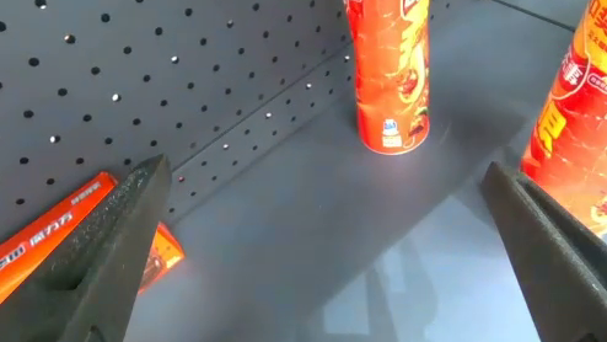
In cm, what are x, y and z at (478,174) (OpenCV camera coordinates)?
(14.9, 0.3, 34.4)

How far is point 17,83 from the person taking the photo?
0.764 ft

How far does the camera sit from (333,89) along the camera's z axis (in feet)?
1.350

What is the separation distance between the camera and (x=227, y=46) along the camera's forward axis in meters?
0.311

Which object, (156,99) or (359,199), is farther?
(359,199)

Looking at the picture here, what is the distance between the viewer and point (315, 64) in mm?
379

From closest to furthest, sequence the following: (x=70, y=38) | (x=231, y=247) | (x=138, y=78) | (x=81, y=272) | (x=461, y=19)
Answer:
(x=81, y=272) → (x=70, y=38) → (x=138, y=78) → (x=231, y=247) → (x=461, y=19)

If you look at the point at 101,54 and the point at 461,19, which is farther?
the point at 461,19

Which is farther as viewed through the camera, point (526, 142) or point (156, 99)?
point (526, 142)

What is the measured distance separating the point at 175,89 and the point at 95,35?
6.7cm

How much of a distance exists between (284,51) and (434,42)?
7.62 inches

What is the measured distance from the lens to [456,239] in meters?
0.312

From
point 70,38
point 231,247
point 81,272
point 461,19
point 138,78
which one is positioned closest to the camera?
point 81,272

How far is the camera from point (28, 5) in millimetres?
217

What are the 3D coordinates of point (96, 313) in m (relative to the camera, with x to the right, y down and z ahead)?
(-0.042, 0.029, 0.078)

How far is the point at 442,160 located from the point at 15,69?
32.1cm

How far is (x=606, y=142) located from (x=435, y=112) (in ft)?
0.685

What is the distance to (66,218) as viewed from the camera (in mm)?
276

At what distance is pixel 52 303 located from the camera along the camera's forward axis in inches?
2.83

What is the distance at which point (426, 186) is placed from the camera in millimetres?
344

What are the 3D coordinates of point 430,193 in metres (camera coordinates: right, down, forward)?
(0.107, 0.020, 0.340)

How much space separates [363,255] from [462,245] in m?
0.077

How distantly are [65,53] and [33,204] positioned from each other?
11.3 cm
